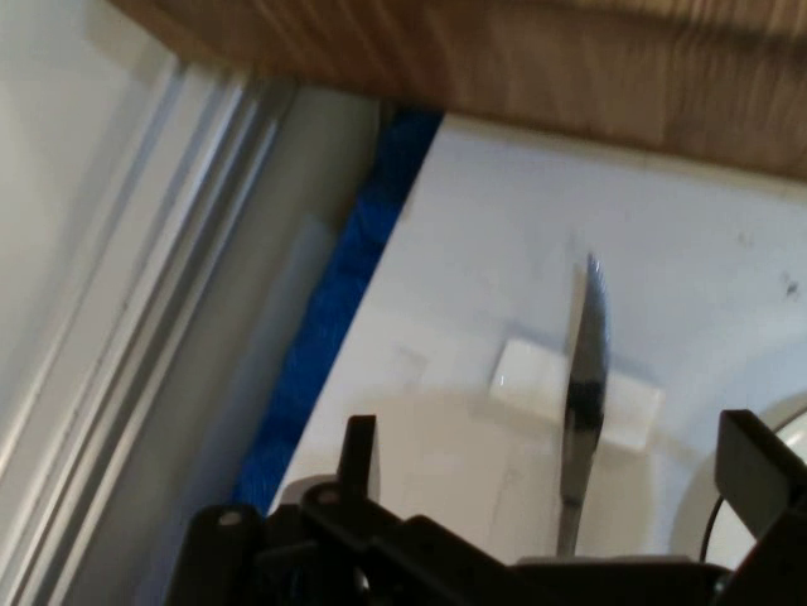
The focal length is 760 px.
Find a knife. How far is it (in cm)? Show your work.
Pixel: (584, 378)
Edges: (575, 548), (595, 260)
Span in pixels = √((595 − 575)² + (548 − 260)²) = 289 px
True span ≈ 13.6 cm
Distance = focal length × true span ÷ span in pixels = 760 × 13.6 ÷ 289 = 35.8 cm
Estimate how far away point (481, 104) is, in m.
0.38
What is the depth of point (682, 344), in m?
0.36
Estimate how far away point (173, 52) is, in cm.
45.1
